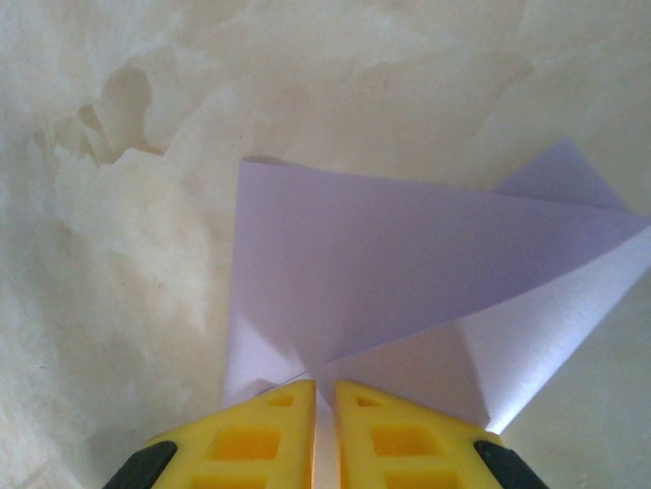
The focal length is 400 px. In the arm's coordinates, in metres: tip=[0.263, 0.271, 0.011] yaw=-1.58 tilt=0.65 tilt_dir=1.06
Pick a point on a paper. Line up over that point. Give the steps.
Paper: at (444, 297)
Going straight down, the gripper lands at: (332, 397)
Gap right in the image ≈ 0.026 m
Gap up in the image ≈ 0.029 m
Image right, in the arm's axes = (cos(yaw), sin(yaw)) = (cos(-1.58), sin(-1.58)) = (-0.009, -1.000)
Image up, in the arm's axes = (-sin(yaw), cos(yaw)) = (1.000, -0.009)
Move = gap right · image right + gap up · image up = 0.026 · (-0.009, -1.000) + 0.029 · (1.000, -0.009) = (0.029, -0.026) m
Goal = tip + move = (0.263, 0.271) + (0.029, -0.026) = (0.292, 0.245) m
Distance to move = √(0.029² + (-0.026)²) = 0.039 m
Lined up before the move (within 0.02 m)? 0.039 ≥ 0.02, so no
